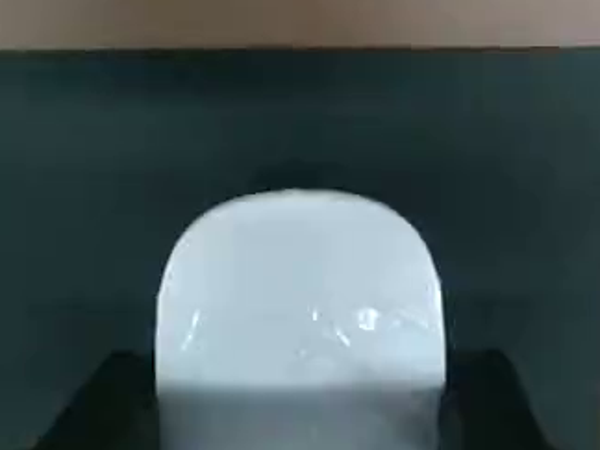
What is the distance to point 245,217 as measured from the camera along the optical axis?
0.128m

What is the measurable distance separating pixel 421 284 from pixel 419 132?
57 mm

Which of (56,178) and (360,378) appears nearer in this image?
(360,378)

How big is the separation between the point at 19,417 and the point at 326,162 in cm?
11.1

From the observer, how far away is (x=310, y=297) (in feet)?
0.423

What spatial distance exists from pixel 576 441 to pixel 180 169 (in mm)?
135

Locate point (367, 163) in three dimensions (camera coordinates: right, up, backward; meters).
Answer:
(0.017, 0.015, -0.177)

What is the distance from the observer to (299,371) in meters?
0.131

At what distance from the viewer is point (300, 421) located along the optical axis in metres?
0.133

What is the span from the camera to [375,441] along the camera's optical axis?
0.440ft

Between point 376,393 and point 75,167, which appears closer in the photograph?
point 376,393

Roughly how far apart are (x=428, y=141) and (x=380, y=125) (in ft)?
0.042

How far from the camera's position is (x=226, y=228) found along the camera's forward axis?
5.05 inches

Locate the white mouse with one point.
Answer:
(299, 328)

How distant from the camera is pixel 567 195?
178 mm

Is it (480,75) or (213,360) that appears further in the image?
(480,75)

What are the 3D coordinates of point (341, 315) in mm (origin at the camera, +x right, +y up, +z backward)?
(8, -16, -129)

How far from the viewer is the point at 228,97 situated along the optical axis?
172mm
